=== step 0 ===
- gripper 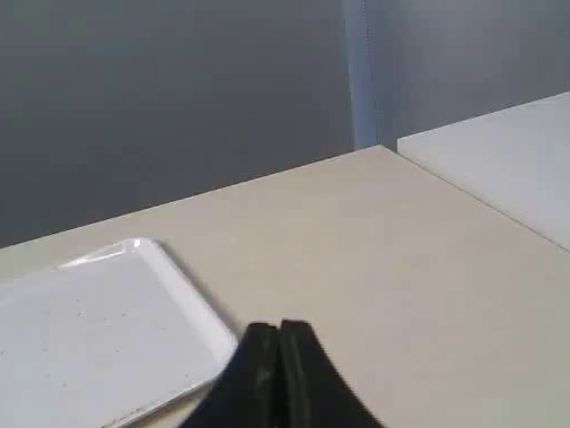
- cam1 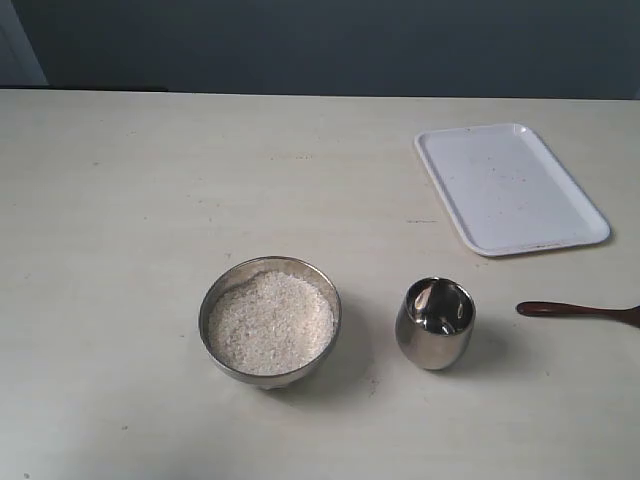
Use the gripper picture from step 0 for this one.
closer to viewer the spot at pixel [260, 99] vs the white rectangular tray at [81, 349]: white rectangular tray at [81, 349]
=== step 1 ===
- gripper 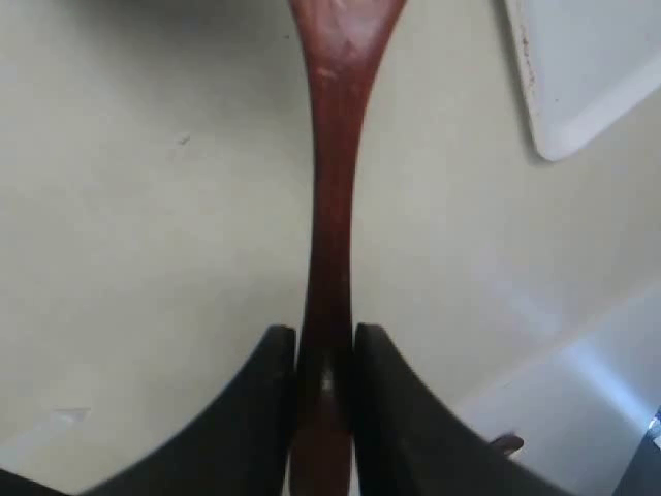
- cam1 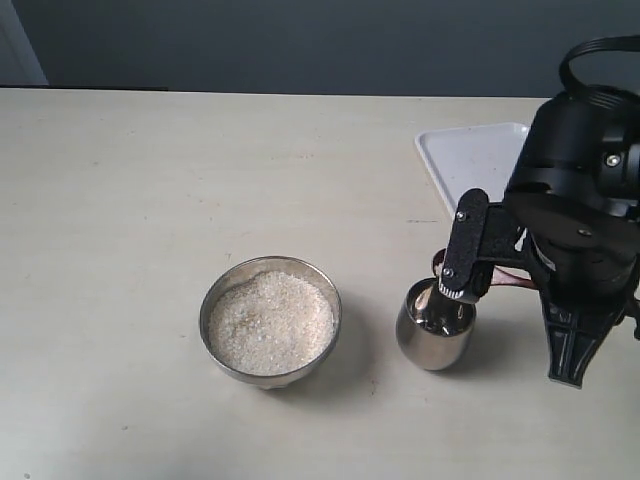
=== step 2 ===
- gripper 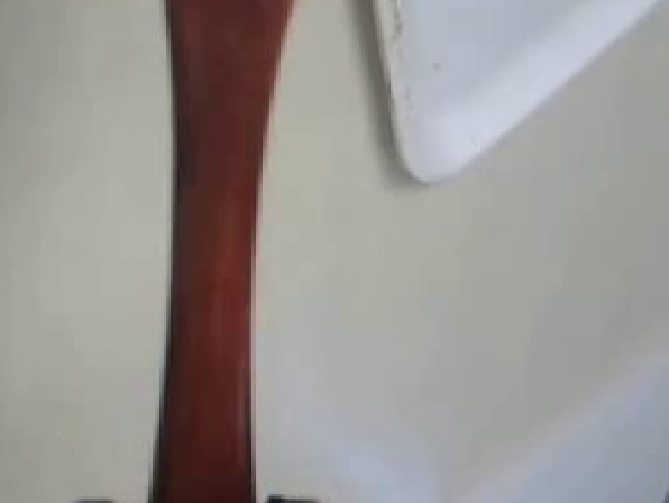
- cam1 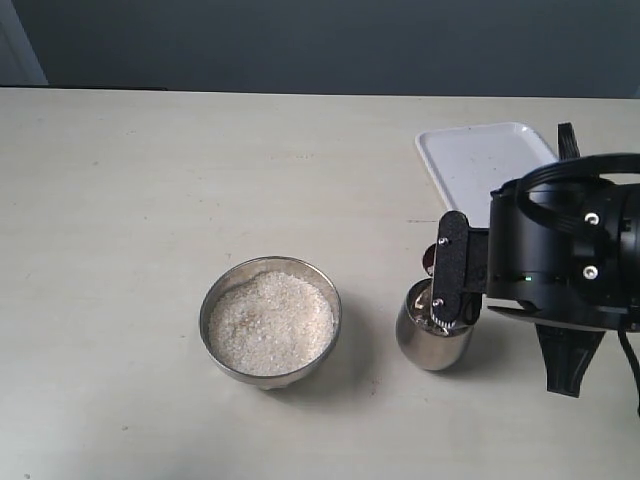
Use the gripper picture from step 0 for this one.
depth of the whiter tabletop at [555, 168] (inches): 24.0
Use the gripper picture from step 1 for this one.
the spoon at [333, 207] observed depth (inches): 3.9
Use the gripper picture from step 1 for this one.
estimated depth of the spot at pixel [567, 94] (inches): 11.8
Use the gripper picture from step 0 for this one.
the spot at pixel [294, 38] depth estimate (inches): 36.3
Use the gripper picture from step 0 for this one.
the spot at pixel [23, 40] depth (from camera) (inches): 29.3
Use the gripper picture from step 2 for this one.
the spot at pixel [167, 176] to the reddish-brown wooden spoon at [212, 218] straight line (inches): 7.6
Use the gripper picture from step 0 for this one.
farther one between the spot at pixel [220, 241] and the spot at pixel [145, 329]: spot at pixel [220, 241]
